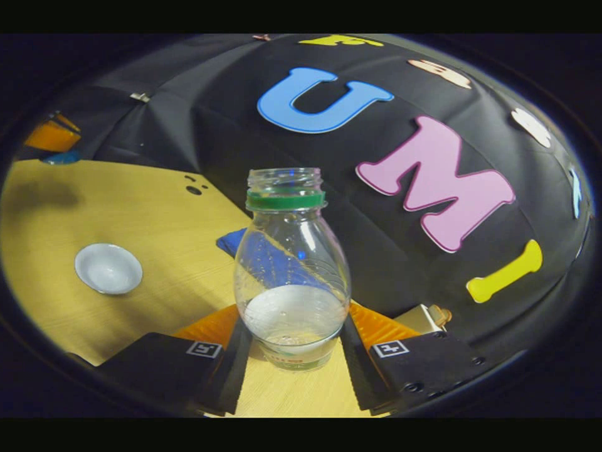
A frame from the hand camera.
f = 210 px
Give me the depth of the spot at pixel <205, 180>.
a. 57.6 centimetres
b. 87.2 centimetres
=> a.
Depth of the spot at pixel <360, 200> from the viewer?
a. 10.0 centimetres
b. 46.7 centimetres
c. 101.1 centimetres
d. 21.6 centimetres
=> b.
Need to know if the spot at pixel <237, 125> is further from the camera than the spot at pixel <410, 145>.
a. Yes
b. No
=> a.
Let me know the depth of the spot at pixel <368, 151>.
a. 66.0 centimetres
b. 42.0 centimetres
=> b.
